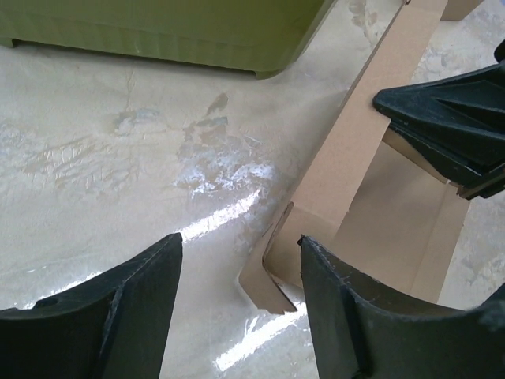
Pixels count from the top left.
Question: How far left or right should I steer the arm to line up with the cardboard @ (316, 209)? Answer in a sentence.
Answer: The TCP must translate sideways to align with the cardboard @ (316, 209), by 4.1 centimetres to the right.

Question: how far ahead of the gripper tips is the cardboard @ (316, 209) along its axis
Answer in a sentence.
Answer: The along-axis distance from the fingertips to the cardboard @ (316, 209) works out to 2.5 centimetres.

